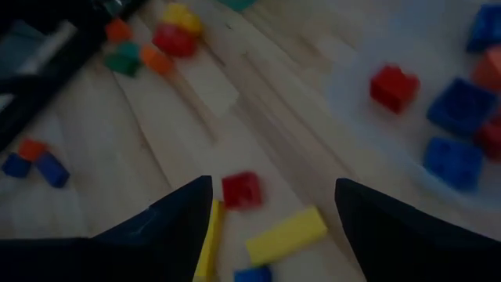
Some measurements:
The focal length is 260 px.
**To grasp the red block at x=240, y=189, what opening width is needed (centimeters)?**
3.7 centimetres

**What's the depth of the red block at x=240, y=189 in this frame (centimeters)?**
24.1 centimetres

